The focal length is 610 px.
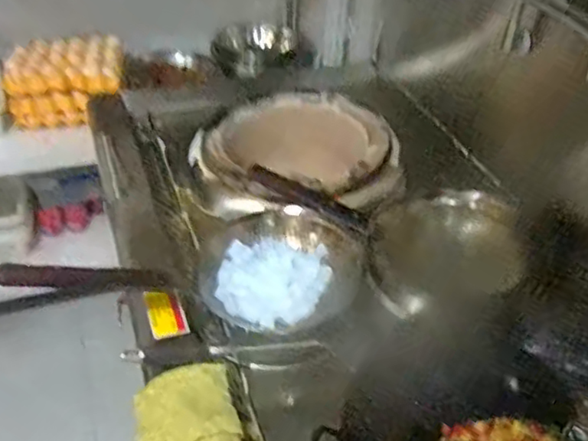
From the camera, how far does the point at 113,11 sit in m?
1.69

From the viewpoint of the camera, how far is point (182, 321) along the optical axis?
0.88 m

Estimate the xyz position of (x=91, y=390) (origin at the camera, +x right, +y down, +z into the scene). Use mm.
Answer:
(-573, 481, 1728)

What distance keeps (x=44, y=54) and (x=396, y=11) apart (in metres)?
0.89

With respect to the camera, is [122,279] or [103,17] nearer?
[122,279]

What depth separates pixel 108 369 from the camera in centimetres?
173.0

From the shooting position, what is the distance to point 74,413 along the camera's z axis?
5.641 ft

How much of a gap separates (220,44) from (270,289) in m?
1.05

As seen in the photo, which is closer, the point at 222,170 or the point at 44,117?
the point at 222,170

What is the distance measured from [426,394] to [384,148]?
1.745 ft

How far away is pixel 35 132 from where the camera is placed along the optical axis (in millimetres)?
1581

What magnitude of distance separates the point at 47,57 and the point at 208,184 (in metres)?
0.65

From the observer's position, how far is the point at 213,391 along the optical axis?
0.79 m

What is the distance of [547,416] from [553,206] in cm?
32.2

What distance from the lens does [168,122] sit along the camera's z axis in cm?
137.6

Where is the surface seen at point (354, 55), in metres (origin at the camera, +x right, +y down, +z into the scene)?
(0.158, -0.432, 1.617)

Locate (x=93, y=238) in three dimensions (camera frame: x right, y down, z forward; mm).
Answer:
(-618, 56, 1895)

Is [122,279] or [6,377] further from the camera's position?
[6,377]

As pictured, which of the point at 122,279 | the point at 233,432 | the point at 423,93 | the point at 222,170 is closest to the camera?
the point at 233,432

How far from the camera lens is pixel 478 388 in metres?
0.81

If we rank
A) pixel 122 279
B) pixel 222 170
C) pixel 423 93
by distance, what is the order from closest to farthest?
1. pixel 122 279
2. pixel 222 170
3. pixel 423 93

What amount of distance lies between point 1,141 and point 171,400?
1.05 metres

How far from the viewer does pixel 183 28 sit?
70.23 inches
